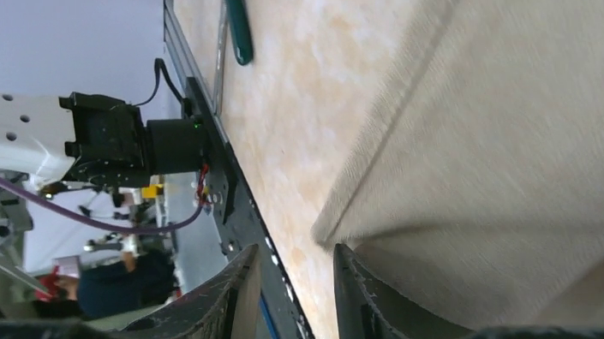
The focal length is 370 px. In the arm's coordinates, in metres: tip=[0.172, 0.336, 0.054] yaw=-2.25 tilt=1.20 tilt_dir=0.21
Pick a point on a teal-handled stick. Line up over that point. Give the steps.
Teal-handled stick: pixel (238, 27)
Spot straight below the gripper: (388, 234)
Offset right in the picture ≈ -0.174 m
Offset up in the picture ≈ 0.117 m
Picture right, in the arm's axes = (cos(yaw), sin(yaw)) = (cos(-2.25), sin(-2.25)) = (-0.628, -0.778)
Picture up, in the arm's axes = (-sin(yaw), cos(yaw)) = (0.778, -0.628)
Move = offset right × picture right + offset up × picture up = -0.174 × (-0.628, -0.778) + 0.117 × (0.778, -0.628) = (0.200, 0.062) m
Target = tip + move = (0.172, 0.336) + (0.200, 0.062) = (0.372, 0.398) m
Length of the move = √(0.200² + 0.062²) = 0.209 m
Lined up already (within 0.02 m)? 0.209 ≥ 0.02, so no
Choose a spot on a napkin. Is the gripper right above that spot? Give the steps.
Napkin: pixel (543, 146)
Spot straight below the gripper: (388, 234)
Offset right in the picture ≈ 0.065 m
Offset up in the picture ≈ 0.046 m
Picture right, in the arm's axes = (cos(yaw), sin(yaw)) = (cos(-2.25), sin(-2.25)) = (-0.628, -0.778)
Picture up, in the arm's axes = (-sin(yaw), cos(yaw)) = (0.778, -0.628)
Move = offset right × picture right + offset up × picture up = 0.065 × (-0.628, -0.778) + 0.046 × (0.778, -0.628) = (-0.005, -0.079) m
Target = tip + move = (0.172, 0.336) + (-0.005, -0.079) = (0.167, 0.257) m
Length of the move = √((-0.005)² + (-0.079)²) = 0.079 m
Lined up (within 0.02 m)? 0.079 ≥ 0.02, so no
